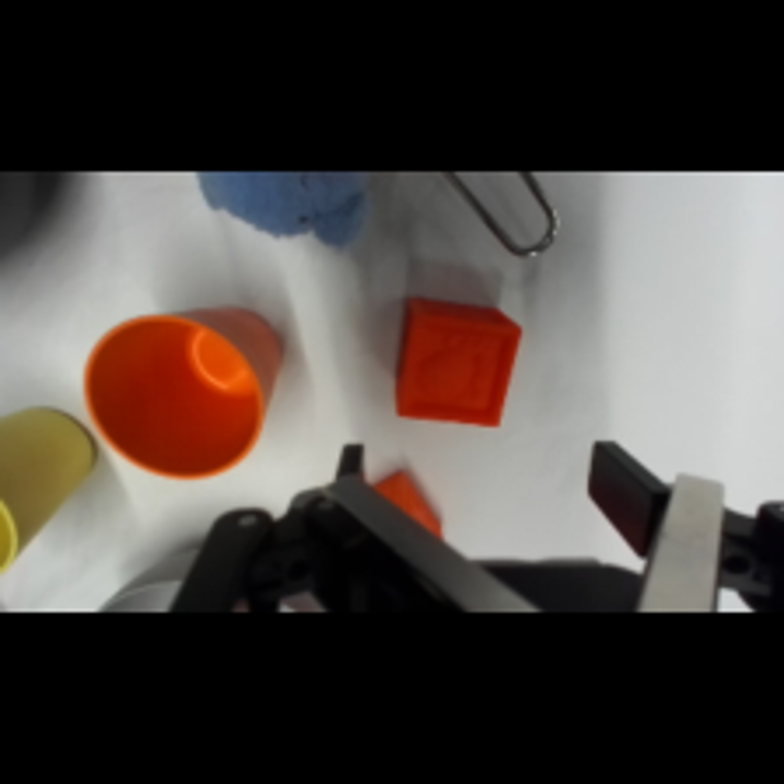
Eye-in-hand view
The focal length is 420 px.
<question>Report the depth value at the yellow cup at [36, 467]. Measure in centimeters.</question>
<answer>It's roughly 23.0 cm from the lens.</answer>
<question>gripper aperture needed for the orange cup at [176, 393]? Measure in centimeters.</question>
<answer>Close to 8.6 cm.</answer>
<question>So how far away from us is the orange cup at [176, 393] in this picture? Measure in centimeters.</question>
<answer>Its depth is about 23.7 cm.</answer>
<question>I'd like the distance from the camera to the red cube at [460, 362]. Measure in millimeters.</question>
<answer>212 mm, roughly.</answer>
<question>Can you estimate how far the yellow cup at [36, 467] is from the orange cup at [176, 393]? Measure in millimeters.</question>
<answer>I'd say 83 mm.</answer>
